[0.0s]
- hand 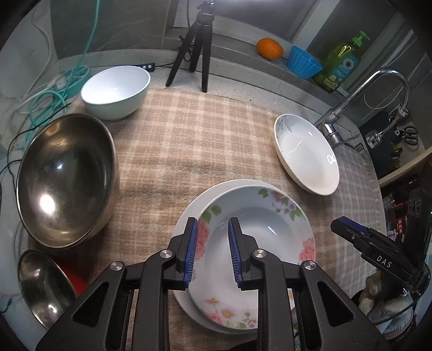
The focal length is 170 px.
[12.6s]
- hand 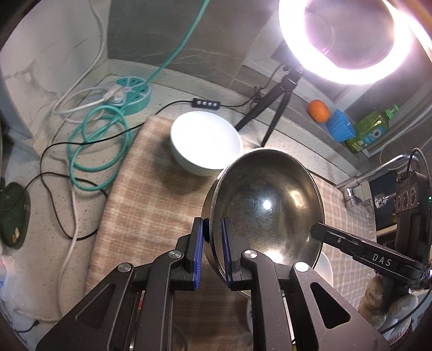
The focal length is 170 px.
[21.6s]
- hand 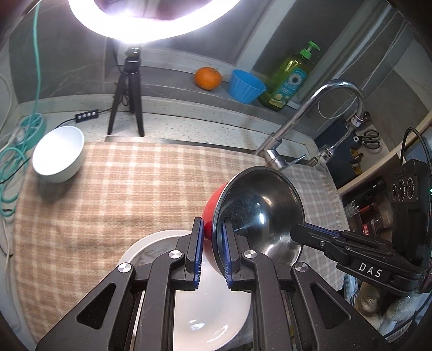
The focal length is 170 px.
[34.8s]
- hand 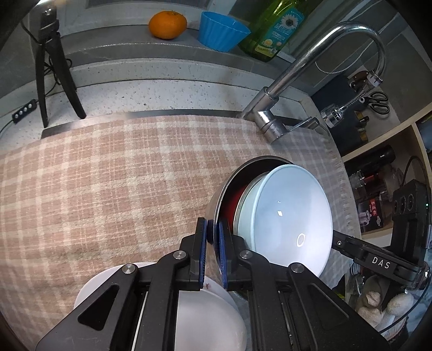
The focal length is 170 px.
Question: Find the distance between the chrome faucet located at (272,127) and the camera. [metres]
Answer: Estimated at 0.270 m.

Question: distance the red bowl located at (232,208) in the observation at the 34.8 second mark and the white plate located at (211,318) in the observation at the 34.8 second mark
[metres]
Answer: Around 0.141 m.

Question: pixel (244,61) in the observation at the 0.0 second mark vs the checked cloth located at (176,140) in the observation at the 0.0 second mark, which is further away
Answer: Looks like pixel (244,61) in the observation at the 0.0 second mark.

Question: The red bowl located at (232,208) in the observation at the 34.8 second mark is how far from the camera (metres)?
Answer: 0.129 m, roughly.

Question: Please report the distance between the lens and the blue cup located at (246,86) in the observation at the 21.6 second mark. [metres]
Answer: It's roughly 0.392 m from the lens.

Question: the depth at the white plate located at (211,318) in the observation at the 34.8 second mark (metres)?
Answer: Close to 0.142 m.

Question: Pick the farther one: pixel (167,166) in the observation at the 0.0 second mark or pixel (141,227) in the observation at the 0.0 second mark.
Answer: That would be pixel (167,166) in the observation at the 0.0 second mark.

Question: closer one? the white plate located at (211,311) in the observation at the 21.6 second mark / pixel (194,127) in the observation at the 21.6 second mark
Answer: The white plate located at (211,311) in the observation at the 21.6 second mark is in front.

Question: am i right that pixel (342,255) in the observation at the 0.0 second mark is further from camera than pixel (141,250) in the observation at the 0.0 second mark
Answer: Yes.

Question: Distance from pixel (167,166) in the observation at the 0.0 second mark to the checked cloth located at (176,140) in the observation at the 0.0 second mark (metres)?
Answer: 0.045 m or so.

